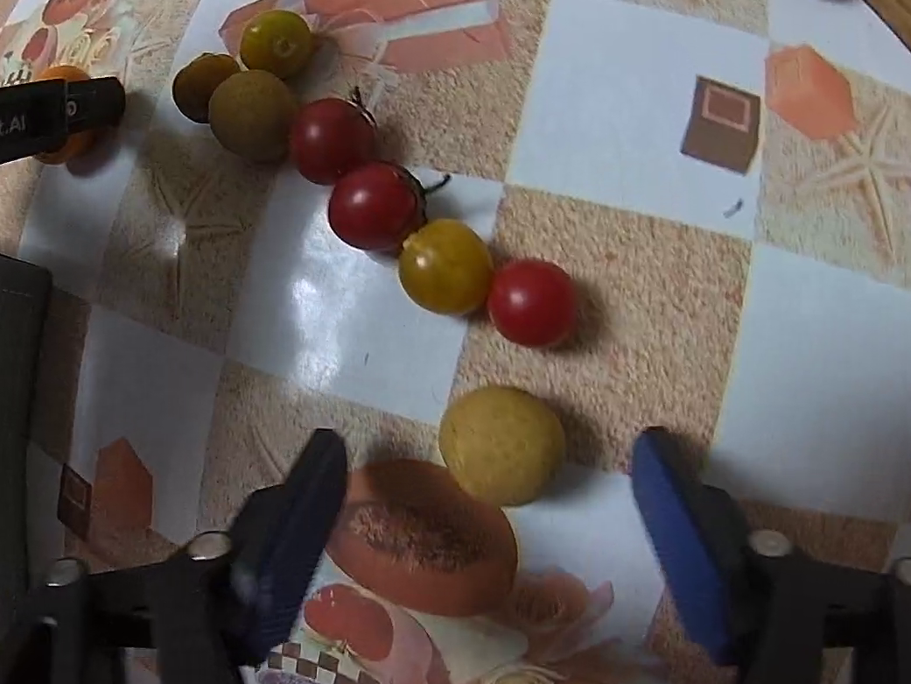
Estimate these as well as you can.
If y coordinates were measured upward from the bottom edge of the photo, which of the red cherry tomato at (532, 302) or the brown round fruit at (249, 109) would have the smaller y? -> the red cherry tomato
Is it wrong to say the brown round fruit at (249, 109) isn't to the right of the red cherry tomato at (532, 302)? -> no
To slide the red cherry tomato at (532, 302) toward the brown round fruit at (249, 109), which way do I push it, left or right, from the camera's view? -> left
